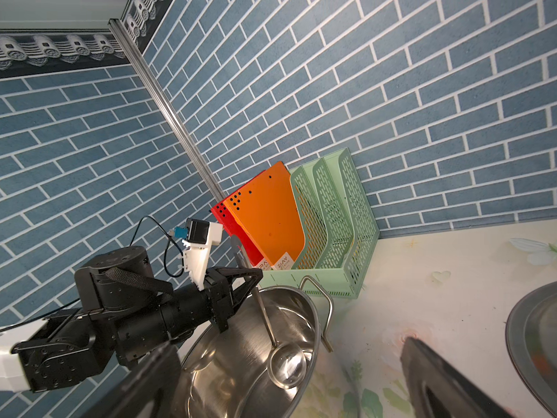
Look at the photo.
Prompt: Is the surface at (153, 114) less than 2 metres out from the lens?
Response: yes

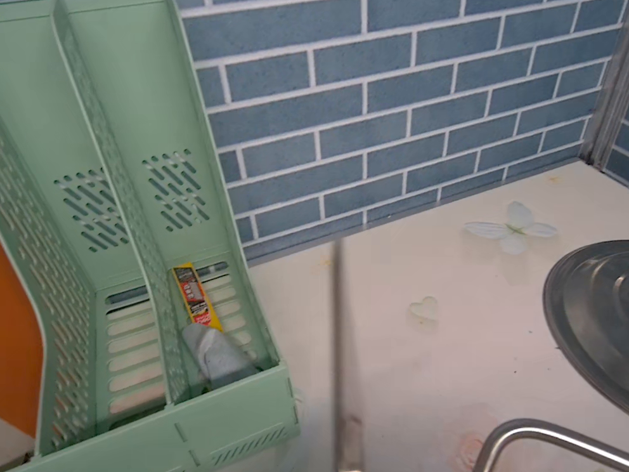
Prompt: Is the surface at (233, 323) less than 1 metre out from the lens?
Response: yes

